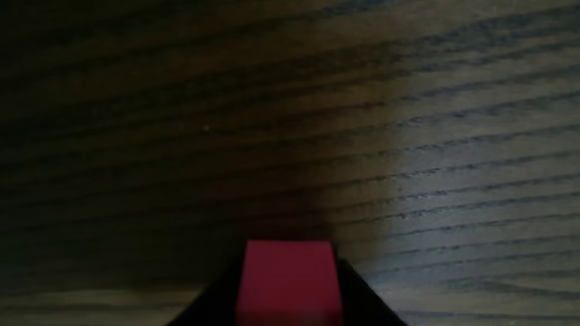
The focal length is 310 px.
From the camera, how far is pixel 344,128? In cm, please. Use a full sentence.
Pixel 344,128 sits 8.5 centimetres from the camera.
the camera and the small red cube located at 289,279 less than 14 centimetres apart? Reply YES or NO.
YES
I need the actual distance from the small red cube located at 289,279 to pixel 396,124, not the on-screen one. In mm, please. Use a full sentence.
The segment joining the small red cube located at 289,279 and pixel 396,124 has a length of 51 millimetres.
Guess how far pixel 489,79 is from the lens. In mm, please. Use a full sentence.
In camera coordinates, pixel 489,79 has a depth of 83 millimetres.
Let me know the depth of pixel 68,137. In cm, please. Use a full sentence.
The depth of pixel 68,137 is 8.3 centimetres.
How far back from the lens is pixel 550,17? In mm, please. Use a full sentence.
The depth of pixel 550,17 is 78 millimetres.
